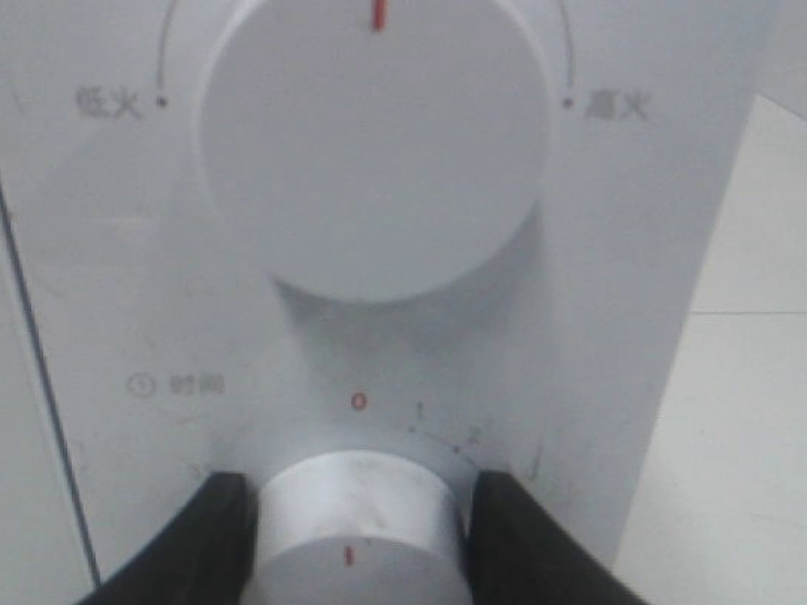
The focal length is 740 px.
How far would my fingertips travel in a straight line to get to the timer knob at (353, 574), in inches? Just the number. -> 0.5
